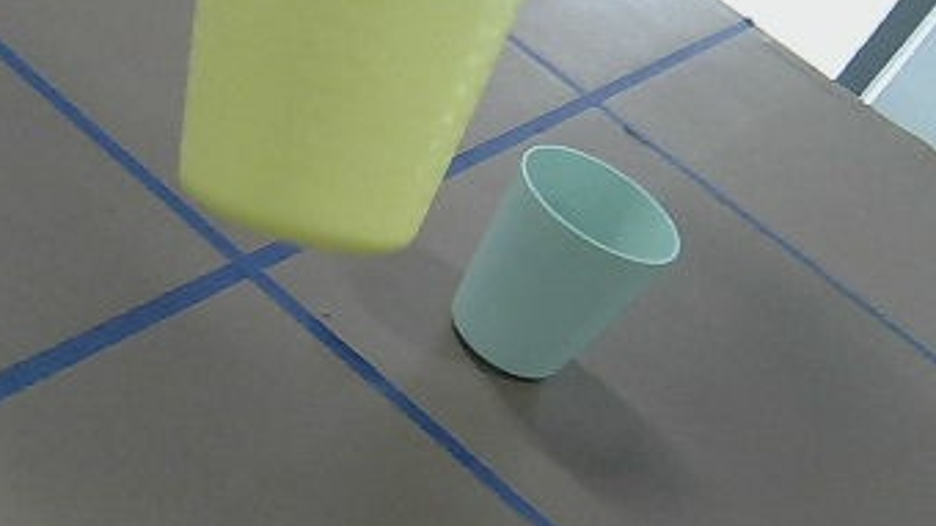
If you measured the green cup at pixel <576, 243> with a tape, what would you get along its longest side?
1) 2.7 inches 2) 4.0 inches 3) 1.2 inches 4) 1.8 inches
2)
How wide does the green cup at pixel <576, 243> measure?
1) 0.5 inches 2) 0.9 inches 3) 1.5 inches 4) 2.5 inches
4)
